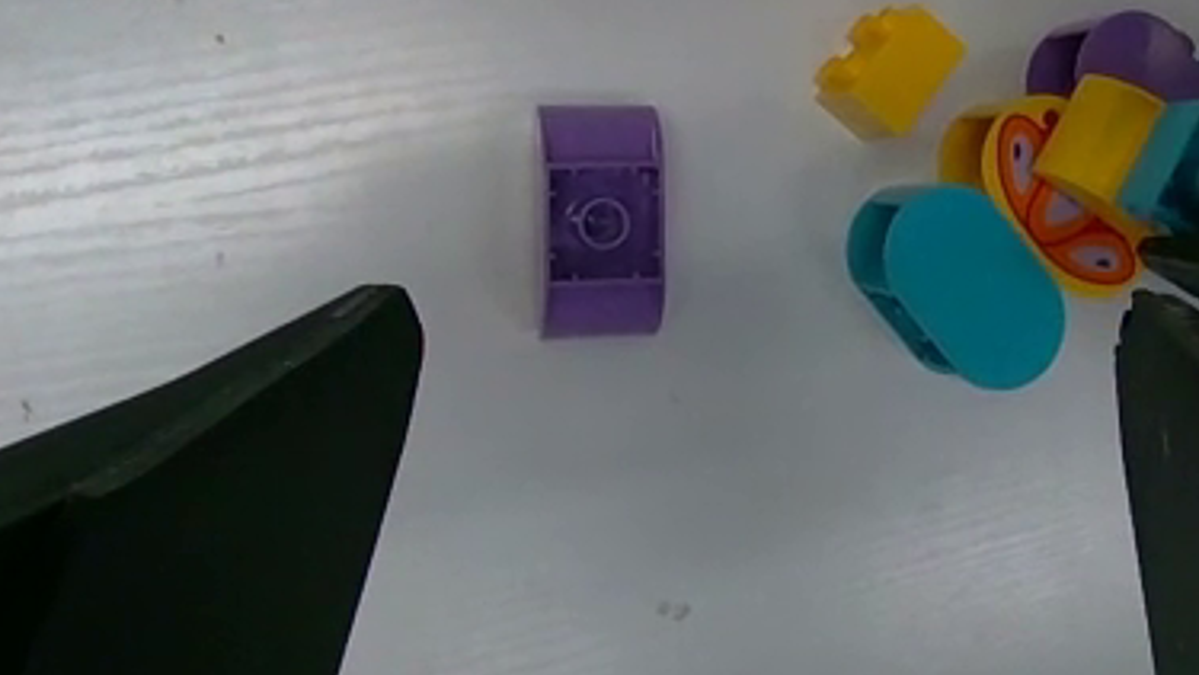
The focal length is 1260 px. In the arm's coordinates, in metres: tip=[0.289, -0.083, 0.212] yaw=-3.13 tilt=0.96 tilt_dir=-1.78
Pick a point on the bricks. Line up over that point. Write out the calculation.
Bricks: pixel (967, 289)
Going straight down, the gripper lands at: (555, 276)
Error right in the picture ~ 0.111 m
Error up in the picture ~ -0.003 m
Picture right, in the arm's axes = (cos(yaw), sin(yaw)) = (cos(-3.13), sin(-3.13)) = (-1.000, -0.012)
Picture up, in the arm's axes = (-sin(yaw), cos(yaw)) = (0.012, -1.000)
Move = error right * picture right + error up * picture up = 0.111 * (-1.000, -0.012) + (-0.003) * (0.012, -1.000) = (-0.111, 0.002) m
New position = tip + move = (0.289, -0.083) + (-0.111, 0.002) = (0.178, -0.081) m
Distance to move = sqrt((-0.111)**2 + 0.002**2) = 0.111 m
Lined up before the move (within 0.02 m)? 0.111 >= 0.02, so no
